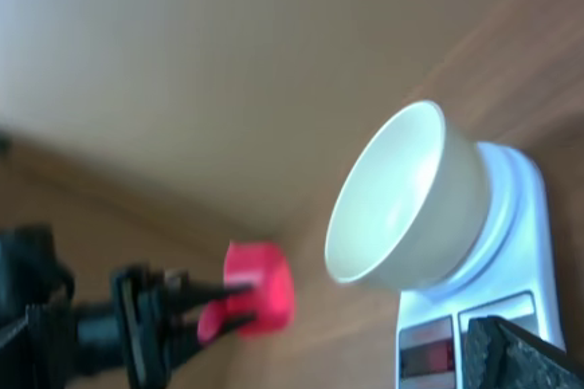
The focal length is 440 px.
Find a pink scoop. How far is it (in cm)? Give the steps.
Location: (255, 263)
Edge pixels: (235, 243), (249, 335)
Span in pixels = √((249 − 235)² + (335 − 243)²) = 93 px
Physical span ≈ 8.2 cm
Depth = focal length × physical span ÷ span in pixels = 440 × 8.2 ÷ 93 = 38.8 cm
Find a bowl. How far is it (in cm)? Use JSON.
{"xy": [396, 213], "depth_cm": 43.5}
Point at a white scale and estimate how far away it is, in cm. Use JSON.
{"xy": [501, 285], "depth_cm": 30.4}
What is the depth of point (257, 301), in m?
0.357
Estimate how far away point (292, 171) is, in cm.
92.6
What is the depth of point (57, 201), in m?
1.049
